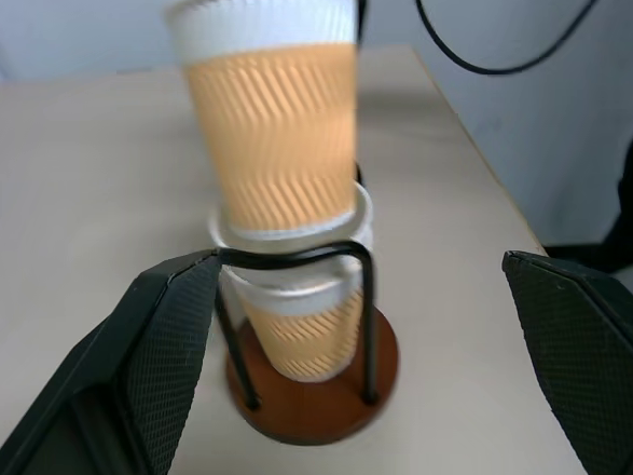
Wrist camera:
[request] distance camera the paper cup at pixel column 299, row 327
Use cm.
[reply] 19.5 cm.
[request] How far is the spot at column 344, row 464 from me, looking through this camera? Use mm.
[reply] 217 mm.
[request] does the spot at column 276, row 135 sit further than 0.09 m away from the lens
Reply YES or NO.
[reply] YES.
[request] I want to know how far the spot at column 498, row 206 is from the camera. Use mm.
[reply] 350 mm.
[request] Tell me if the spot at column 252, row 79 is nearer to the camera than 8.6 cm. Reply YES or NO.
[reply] NO.
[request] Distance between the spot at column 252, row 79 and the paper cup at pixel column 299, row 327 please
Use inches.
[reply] 4.4 in.
